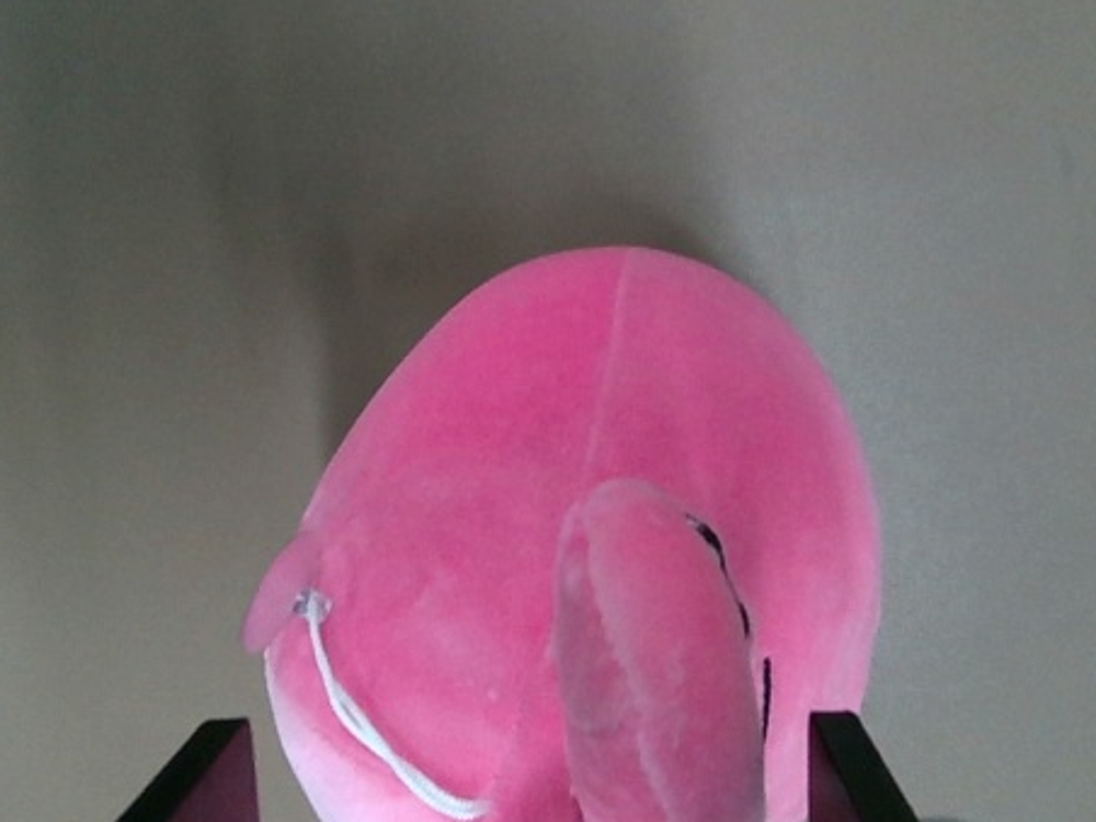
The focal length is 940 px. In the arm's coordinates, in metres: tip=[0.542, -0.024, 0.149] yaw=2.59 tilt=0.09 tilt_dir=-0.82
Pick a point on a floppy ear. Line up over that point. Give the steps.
Floppy ear: at (663, 714)
Where the gripper would land: (537, 719)
Error right in the image ≈ 0.023 m
Error up in the image ≈ 0.016 m
Image right, in the arm's axes = (cos(yaw), sin(yaw)) = (cos(2.59), sin(2.59)) = (-0.852, 0.524)
Image up, in the arm's axes = (-sin(yaw), cos(yaw)) = (-0.524, -0.852)
Move = error right * image right + error up * image up = 0.023 * (-0.852, 0.524) + 0.016 * (-0.524, -0.852) = (-0.028, -0.002) m
Goal = tip + move = (0.542, -0.024) + (-0.028, -0.002) = (0.514, -0.026) m
Length of the move = sqrt((-0.028)^2 + (-0.002)^2) = 0.028 m
Lined up before moving (within 0.02 m)? 0.028 >= 0.02, so no
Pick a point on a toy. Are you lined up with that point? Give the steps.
Toy: at (566, 604)
Where the gripper would land: (537, 719)
Error right in the image ≈ 0.008 m
Error up in the image ≈ 0.029 m
Image right, in the arm's axes = (cos(yaw), sin(yaw)) = (cos(2.59), sin(2.59)) = (-0.852, 0.524)
Image up, in the arm's axes = (-sin(yaw), cos(yaw)) = (-0.524, -0.852)
Move = error right * image right + error up * image up = 0.008 * (-0.852, 0.524) + 0.029 * (-0.524, -0.852) = (-0.022, -0.021) m
Goal = tip + move = (0.542, -0.024) + (-0.022, -0.021) = (0.520, -0.045) m
Length of the move = sqrt((-0.022)^2 + (-0.021)^2) = 0.030 m
Lined up (within 0.02 m)? 0.030 >= 0.02, so no
